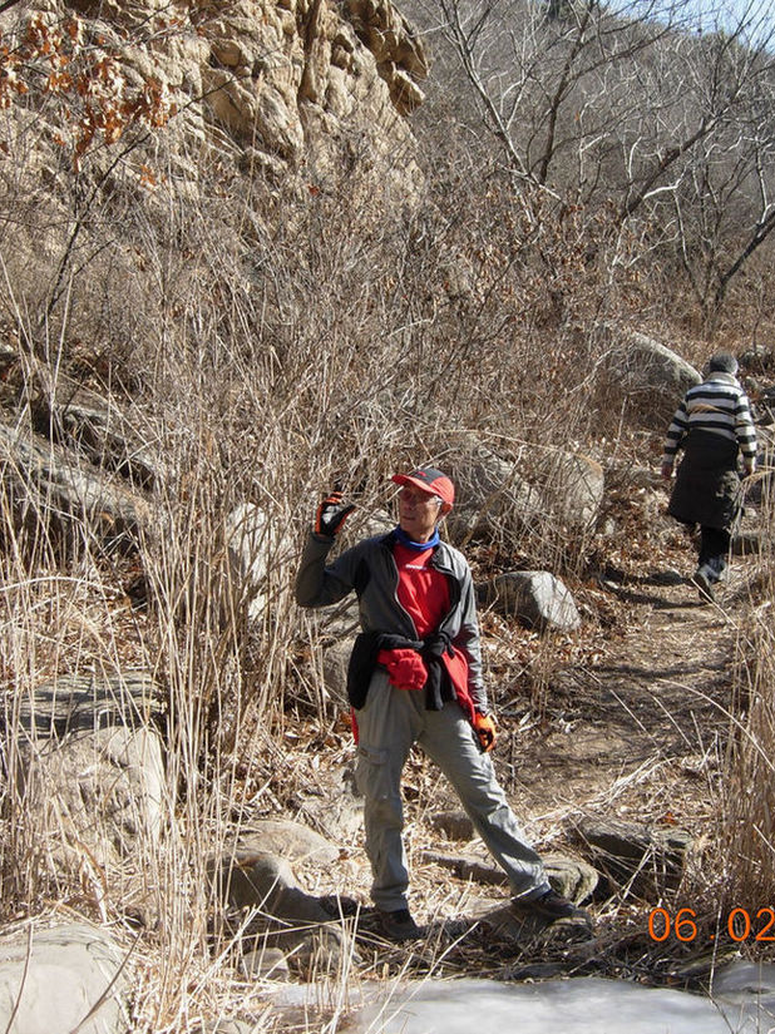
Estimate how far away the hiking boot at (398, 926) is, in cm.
515.0
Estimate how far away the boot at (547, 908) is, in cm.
520.0
